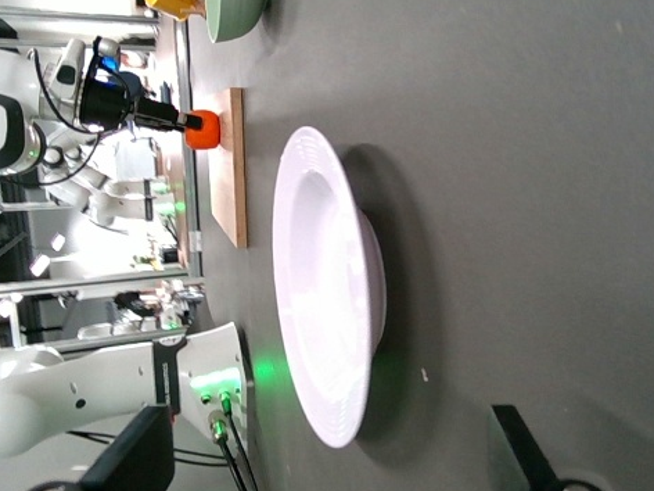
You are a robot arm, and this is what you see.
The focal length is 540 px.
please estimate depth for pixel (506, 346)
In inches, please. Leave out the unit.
8.9
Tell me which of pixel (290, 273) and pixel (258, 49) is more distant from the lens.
pixel (258, 49)
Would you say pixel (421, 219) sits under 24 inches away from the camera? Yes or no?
Yes.
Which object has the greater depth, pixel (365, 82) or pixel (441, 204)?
pixel (365, 82)
